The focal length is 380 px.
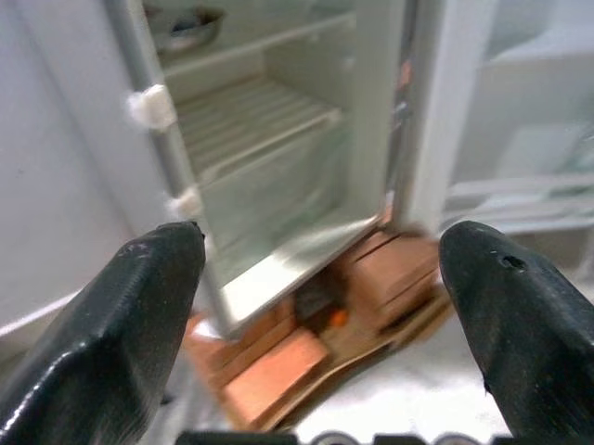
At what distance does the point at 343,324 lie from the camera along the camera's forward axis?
928 millimetres

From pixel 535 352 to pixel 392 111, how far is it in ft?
2.202

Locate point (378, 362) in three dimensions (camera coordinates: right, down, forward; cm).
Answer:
(18.4, 32.3, 86.8)

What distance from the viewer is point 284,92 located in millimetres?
790

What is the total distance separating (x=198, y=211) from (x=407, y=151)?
43.3cm

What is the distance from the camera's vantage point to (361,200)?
2.847 ft

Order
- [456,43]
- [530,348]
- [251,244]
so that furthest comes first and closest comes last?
1. [251,244]
2. [456,43]
3. [530,348]

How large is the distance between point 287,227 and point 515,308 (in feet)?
2.412

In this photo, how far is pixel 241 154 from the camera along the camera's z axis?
0.612m

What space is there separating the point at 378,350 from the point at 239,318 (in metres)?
0.366

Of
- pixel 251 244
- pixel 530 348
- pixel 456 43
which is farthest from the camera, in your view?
pixel 251 244

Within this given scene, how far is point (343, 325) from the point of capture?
926 millimetres

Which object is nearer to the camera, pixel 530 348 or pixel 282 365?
pixel 530 348

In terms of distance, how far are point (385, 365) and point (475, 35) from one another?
0.684 metres

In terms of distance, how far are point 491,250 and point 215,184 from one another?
1.757 ft

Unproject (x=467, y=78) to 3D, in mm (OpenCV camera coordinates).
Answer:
(245, -210, 543)

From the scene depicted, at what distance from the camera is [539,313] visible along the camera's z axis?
63 millimetres

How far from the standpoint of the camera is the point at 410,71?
627mm

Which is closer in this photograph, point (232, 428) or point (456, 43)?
point (456, 43)

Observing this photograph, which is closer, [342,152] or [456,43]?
[456,43]

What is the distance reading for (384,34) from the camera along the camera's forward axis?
2.015 ft

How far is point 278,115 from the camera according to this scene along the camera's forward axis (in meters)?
0.711

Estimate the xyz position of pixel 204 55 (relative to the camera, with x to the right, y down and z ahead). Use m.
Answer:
(-0.127, -0.226, 0.507)
